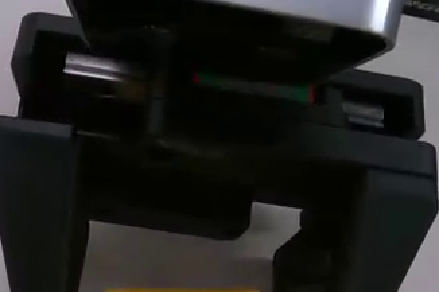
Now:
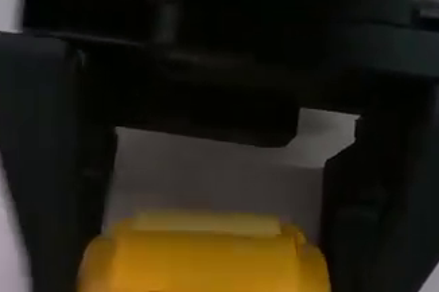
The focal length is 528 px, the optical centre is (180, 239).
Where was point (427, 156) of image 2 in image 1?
[363, 227]
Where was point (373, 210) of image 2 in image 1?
[322, 280]
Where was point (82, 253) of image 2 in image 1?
out of view
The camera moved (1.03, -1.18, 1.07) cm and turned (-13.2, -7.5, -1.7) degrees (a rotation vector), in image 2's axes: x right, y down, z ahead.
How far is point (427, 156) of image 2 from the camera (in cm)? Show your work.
Same point in image 1: (363, 227)
Lens distortion: small
Without the rotation = (363, 227) rotated by (13.2, 7.5, 1.7) degrees = (455, 105)
Parallax in y = 105 - 156 = -51 px
Pixels from centre = 105 - 239 = -134 px
Depth = (focal length · move down - pixels from centre · move ahead) / parallax = (528 · (-1.18) - (-134) · 1.07) / (-51) = (-623.04 - (-143.38)) / (-51) = -479.66 / (-51) = 9.4 cm
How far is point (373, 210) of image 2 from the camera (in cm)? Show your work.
Same point in image 1: (322, 280)
Lens distortion: small
Without the rotation = (322, 280) rotated by (13.2, 7.5, 1.7) degrees = (402, 162)
Parallax in y = 162 - 210 = -48 px
Pixels from centre = 162 - 239 = -77 px
Depth = (focal length · move down - pixels from centre · move ahead) / parallax = (528 · (-1.18) - (-77) · 1.07) / (-48) = (-623.04 - (-82.39)) / (-48) = -540.65 / (-48) = 11.3 cm
